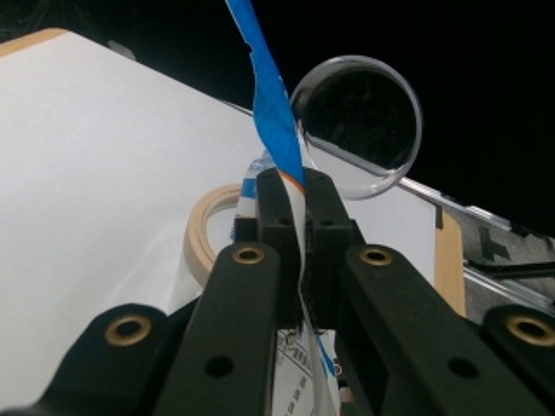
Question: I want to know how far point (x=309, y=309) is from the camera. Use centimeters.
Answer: 9.2 cm.

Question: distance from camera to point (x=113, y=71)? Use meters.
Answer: 0.434 m.

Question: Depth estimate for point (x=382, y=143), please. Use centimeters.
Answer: 21.9 cm.

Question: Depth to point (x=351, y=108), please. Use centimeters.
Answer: 22.3 cm.

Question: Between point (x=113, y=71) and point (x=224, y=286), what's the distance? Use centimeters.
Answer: 44.4 cm.

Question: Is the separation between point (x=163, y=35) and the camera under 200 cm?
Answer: Yes.

